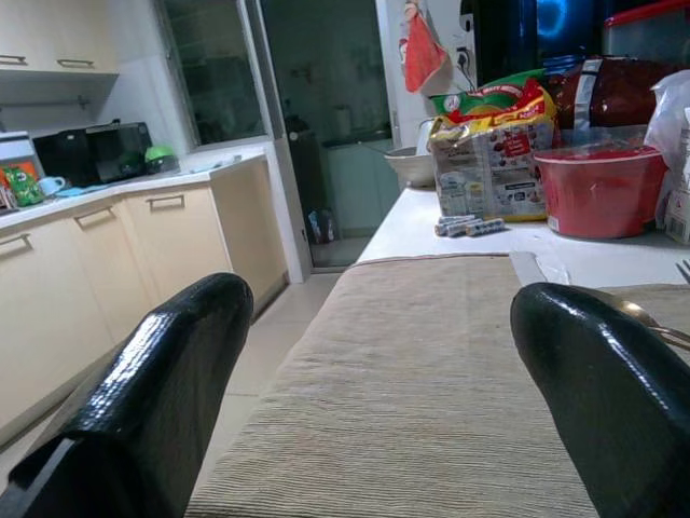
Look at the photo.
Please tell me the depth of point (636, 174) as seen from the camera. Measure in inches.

15.5

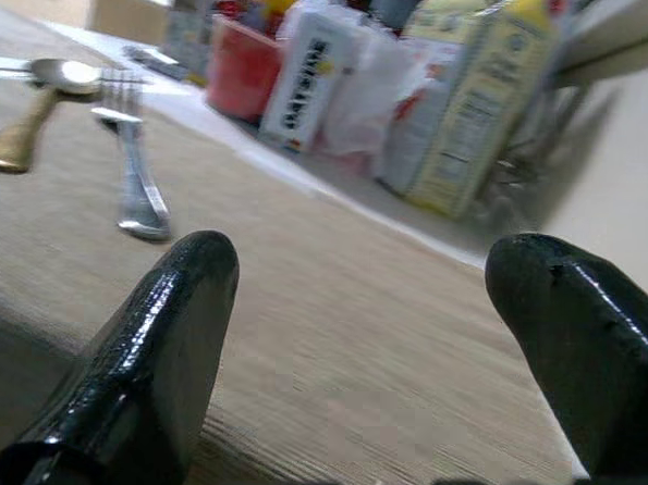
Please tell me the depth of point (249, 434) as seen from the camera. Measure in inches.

4.3

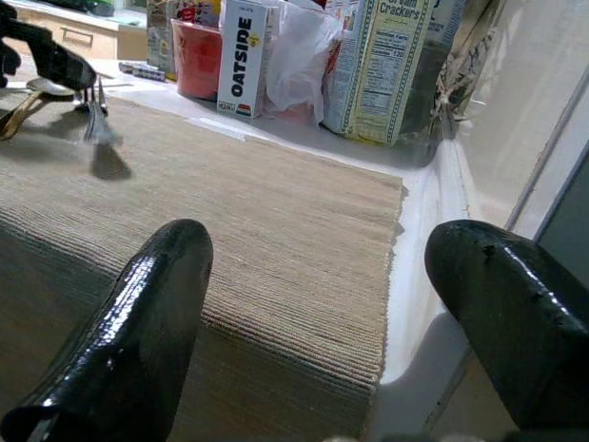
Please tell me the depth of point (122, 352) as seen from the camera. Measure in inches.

2.3

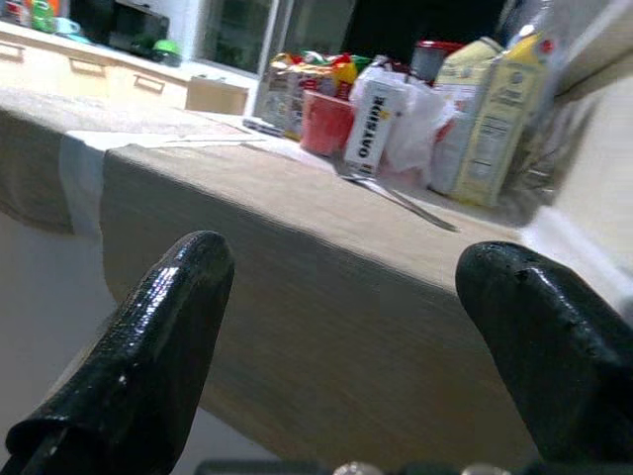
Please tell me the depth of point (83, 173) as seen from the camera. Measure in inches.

12.4

